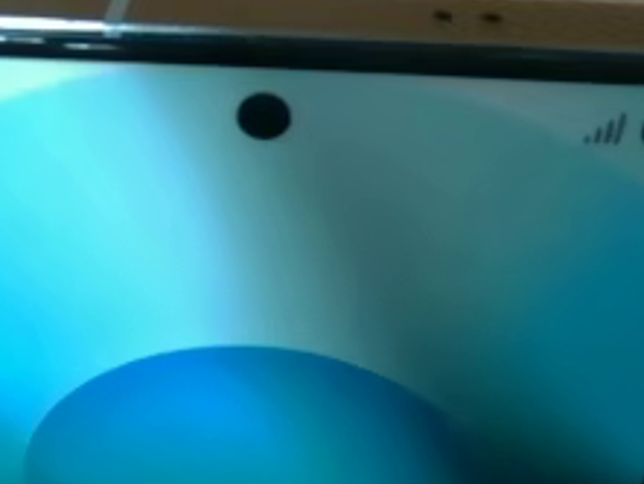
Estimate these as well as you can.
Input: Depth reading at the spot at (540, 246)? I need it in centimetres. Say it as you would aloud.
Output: seven centimetres
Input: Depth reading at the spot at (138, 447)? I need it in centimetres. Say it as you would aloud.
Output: eight centimetres
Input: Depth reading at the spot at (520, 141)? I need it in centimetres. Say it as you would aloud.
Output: seven centimetres
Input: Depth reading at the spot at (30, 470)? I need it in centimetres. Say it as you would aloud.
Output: eight centimetres
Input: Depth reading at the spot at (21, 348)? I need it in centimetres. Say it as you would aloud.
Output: eight centimetres
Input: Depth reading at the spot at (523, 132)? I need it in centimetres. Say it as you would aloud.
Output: seven centimetres
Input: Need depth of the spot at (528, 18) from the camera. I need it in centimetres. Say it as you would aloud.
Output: seven centimetres
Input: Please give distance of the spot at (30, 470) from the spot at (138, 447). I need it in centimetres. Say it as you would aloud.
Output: one centimetre
